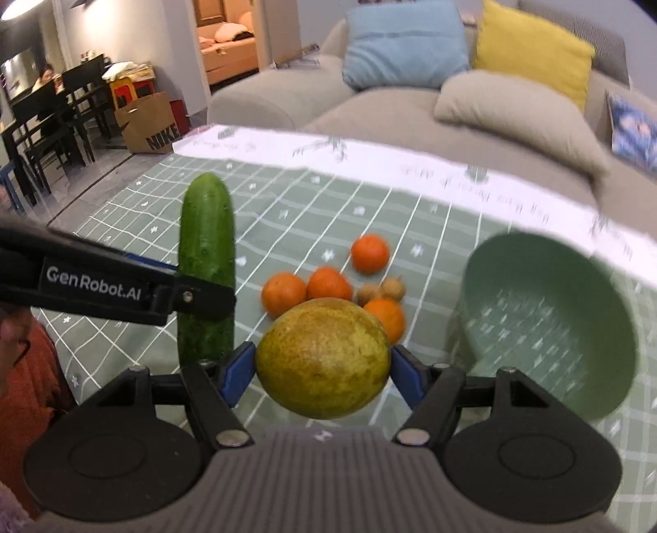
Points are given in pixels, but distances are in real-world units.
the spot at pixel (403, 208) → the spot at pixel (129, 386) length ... 39.8 cm
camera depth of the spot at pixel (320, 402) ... 11.1 cm
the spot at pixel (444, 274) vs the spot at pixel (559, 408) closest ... The spot at pixel (559, 408)
